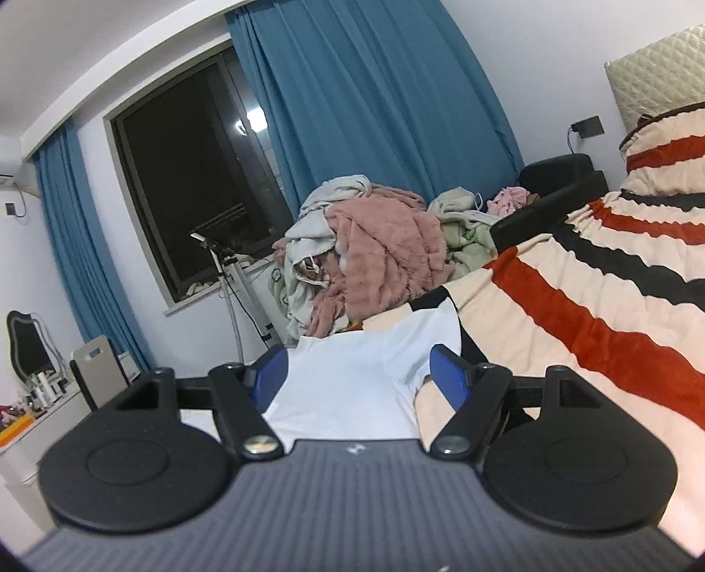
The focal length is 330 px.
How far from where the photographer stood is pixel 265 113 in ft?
5.415

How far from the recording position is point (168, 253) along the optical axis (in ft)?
6.131

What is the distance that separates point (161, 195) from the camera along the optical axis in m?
1.811

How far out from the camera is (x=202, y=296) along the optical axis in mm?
1819

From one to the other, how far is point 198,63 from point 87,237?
1373 mm

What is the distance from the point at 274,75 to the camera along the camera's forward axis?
159.6 cm

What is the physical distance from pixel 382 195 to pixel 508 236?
628 mm

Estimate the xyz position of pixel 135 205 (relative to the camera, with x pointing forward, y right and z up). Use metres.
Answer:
(1.772, -1.475, 0.449)

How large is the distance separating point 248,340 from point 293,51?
5.637 ft

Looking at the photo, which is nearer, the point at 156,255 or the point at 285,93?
the point at 285,93

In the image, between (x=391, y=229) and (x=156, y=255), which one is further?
(x=156, y=255)

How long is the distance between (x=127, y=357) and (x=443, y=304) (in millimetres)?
1920

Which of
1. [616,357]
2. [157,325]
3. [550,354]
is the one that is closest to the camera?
[616,357]

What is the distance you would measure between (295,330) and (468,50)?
6.433ft

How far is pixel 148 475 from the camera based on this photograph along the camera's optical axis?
40 millimetres

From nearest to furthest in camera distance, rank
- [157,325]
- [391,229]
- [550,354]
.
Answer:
1. [550,354]
2. [391,229]
3. [157,325]

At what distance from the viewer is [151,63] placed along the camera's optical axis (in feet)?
4.964

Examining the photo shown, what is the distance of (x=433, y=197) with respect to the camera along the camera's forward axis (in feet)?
5.858

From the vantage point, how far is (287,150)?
66.18 inches

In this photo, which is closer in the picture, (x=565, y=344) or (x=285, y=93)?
(x=565, y=344)

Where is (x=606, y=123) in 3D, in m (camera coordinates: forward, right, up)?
(1.023, 1.098, 0.663)

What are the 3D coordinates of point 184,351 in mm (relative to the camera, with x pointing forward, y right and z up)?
(1848, -1111, -504)

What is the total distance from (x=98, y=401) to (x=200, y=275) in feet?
3.446
